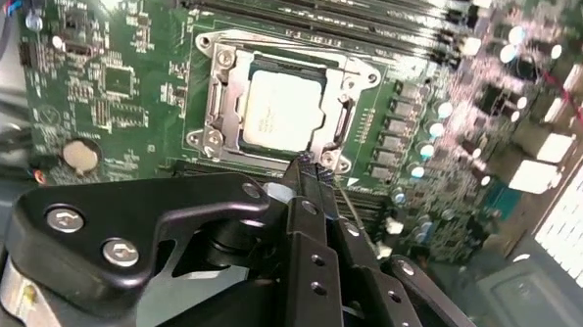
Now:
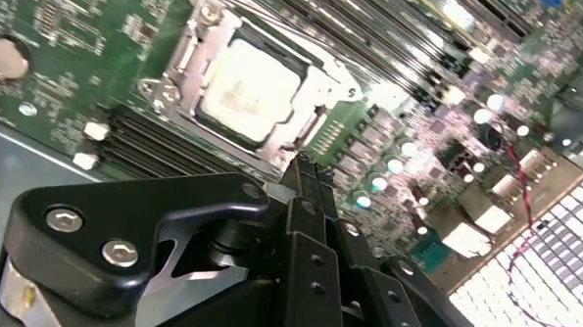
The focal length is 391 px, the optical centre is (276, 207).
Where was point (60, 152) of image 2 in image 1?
hidden
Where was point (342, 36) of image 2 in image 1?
[347, 33]
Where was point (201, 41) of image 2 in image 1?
[226, 84]
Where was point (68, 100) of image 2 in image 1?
[135, 172]
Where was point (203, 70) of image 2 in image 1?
[235, 108]
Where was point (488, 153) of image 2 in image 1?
[527, 85]
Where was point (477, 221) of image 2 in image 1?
[539, 155]
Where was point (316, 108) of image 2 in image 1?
[344, 103]
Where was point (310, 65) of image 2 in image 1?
[326, 69]
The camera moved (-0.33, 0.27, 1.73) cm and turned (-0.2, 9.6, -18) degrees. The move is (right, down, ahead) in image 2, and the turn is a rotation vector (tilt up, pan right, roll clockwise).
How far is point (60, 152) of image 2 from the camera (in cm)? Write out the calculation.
Match in image 1: hidden, so can't triangulate
Depth by eye ≈ 22.8 cm
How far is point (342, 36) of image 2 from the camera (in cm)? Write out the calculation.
Match in image 1: (347, 33)
Lens distortion: small
Without the rotation = (347, 33) rotated by (0.2, -9.6, 18) degrees = (331, 56)
Shift in y = 56 - 36 = 20 px
Pixels from centre = 56 - 207 = -151 px
Depth = (focal length × move down - pixels from centre × move ahead) / shift = (391 × 0.27 - (-151) × 1.73) / 20 = (105.57 - (-261.23)) / 20 = 366.8 / 20 = 18.3 cm
